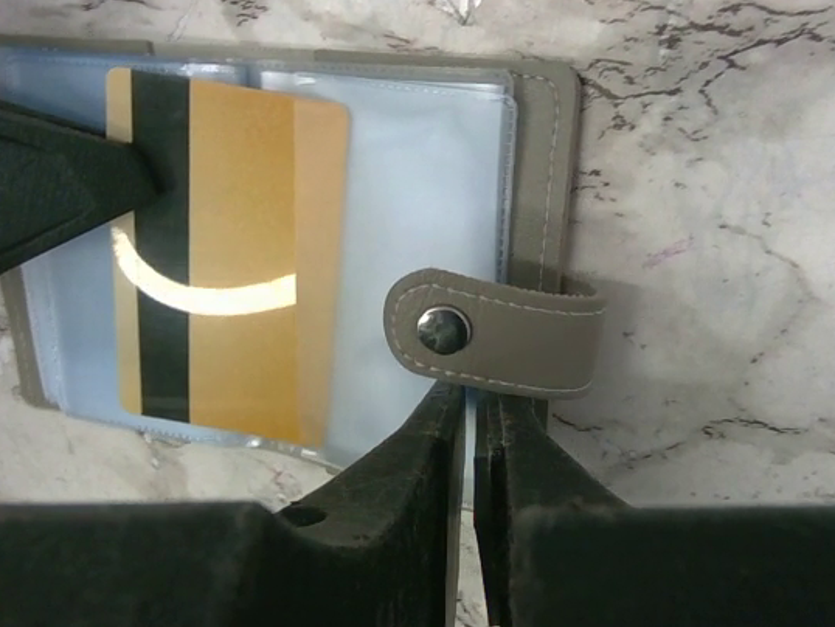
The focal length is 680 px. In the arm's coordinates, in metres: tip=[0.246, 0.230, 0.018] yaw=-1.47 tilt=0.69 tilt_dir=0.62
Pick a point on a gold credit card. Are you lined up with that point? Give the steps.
Gold credit card: pixel (228, 250)
Spot straight below the gripper: (487, 377)
Error right in the image ≈ -0.058 m
Error up in the image ≈ 0.028 m
Image right, in the arm's axes = (cos(yaw), sin(yaw)) = (cos(-1.47), sin(-1.47)) = (0.101, -0.995)
Image up, in the arm's axes = (-sin(yaw), cos(yaw)) = (0.995, 0.101)
Move = error right · image right + error up · image up = -0.058 · (0.101, -0.995) + 0.028 · (0.995, 0.101) = (0.022, 0.061) m
New position = tip + move = (0.246, 0.230) + (0.022, 0.061) = (0.268, 0.291) m
Length of the move = √(0.022² + 0.061²) = 0.065 m
Lined up (within 0.02 m)? 0.065 ≥ 0.02, so no
